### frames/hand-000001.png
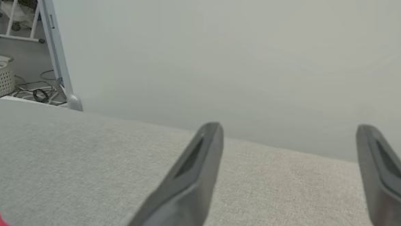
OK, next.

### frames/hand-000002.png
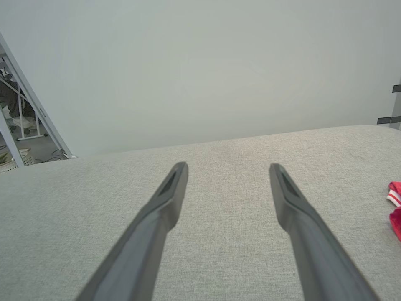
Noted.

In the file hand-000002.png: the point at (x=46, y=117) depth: 84.4 centimeters
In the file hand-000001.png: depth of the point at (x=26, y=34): 248.0 centimeters
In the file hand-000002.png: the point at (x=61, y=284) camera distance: 24.0 centimeters
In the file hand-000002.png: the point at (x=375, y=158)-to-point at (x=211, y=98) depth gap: 33.6 centimeters
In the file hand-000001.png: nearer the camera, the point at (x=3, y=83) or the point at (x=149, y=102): the point at (x=149, y=102)
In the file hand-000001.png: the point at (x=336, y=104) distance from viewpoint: 61.2 centimeters
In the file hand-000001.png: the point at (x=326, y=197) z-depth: 37.5 centimeters
